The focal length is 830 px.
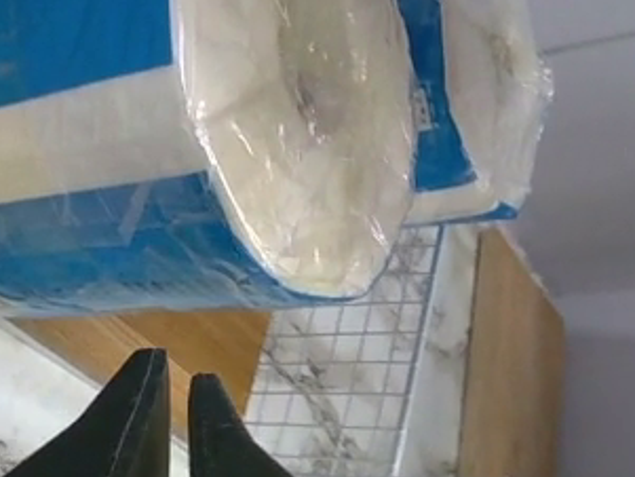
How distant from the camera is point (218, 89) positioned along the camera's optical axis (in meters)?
0.141

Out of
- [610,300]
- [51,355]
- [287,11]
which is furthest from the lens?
[610,300]

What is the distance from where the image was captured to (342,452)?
0.434 metres

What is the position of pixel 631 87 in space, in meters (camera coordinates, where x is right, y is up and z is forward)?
(0.187, 0.090, 0.529)

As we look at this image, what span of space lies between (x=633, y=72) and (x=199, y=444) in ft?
1.557

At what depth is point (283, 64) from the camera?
0.528ft

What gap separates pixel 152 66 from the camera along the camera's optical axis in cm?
13.6

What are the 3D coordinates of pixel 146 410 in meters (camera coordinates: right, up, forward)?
(-0.024, -0.025, 0.116)

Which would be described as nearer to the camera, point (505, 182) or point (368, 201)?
point (368, 201)

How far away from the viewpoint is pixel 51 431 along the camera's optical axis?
25.5 centimetres

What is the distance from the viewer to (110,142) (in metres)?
0.143

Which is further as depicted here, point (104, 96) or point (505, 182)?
point (505, 182)

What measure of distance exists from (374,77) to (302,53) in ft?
0.119

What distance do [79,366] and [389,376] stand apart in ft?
0.858

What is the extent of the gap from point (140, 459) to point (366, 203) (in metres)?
0.107

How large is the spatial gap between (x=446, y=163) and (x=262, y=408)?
6.12 inches

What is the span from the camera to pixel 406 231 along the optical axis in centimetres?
52.6

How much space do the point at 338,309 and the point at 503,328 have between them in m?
0.268

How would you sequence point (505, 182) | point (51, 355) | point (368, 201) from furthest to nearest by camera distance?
1. point (505, 182)
2. point (51, 355)
3. point (368, 201)

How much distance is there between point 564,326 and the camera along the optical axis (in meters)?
0.818

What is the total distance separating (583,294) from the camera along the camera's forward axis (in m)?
0.829

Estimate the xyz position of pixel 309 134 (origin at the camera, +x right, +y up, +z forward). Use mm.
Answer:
(-2, 21, 169)

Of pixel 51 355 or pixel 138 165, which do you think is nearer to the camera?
pixel 138 165
